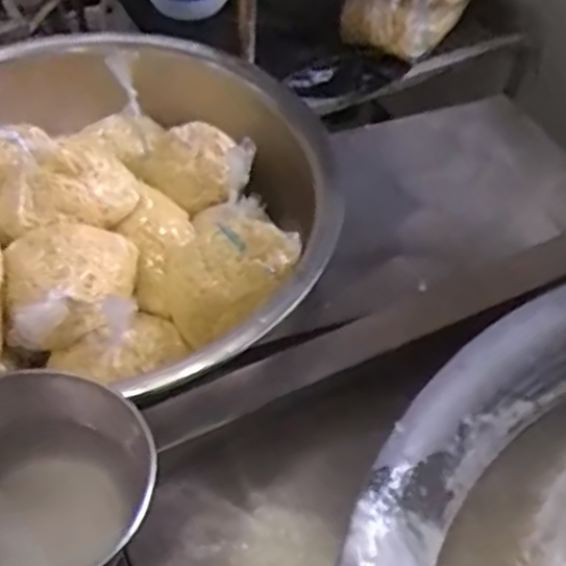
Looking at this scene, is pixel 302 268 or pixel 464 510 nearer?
pixel 464 510

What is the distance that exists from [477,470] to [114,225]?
50.9cm

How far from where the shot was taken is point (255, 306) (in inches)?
29.00

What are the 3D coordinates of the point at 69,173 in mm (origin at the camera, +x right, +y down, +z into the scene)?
(-255, -130, 803)

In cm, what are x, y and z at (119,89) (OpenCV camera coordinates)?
(-22.2, -26.0, 92.9)

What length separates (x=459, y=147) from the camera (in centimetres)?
113.1

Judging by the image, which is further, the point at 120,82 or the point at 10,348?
the point at 120,82

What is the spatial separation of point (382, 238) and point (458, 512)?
457 millimetres

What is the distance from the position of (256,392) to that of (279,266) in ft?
0.464

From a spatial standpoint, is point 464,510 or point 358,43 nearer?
point 464,510

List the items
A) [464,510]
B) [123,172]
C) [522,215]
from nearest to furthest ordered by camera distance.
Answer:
[464,510] → [123,172] → [522,215]

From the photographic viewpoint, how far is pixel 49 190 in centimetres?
79.2

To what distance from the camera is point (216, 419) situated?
68.0 centimetres

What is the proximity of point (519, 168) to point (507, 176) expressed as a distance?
1.32 inches

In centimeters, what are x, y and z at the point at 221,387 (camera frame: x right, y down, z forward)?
(-6.4, 10.9, 70.1)

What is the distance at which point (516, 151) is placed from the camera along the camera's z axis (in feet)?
3.695

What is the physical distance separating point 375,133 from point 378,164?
9.7 cm

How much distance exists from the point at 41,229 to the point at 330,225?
32.9 centimetres

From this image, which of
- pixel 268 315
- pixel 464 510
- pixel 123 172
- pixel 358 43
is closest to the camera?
pixel 464 510

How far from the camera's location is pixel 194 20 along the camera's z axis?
132.1 centimetres

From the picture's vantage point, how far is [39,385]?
0.545 meters

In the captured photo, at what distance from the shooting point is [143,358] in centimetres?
74.7

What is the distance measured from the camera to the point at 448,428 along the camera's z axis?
23.04 inches
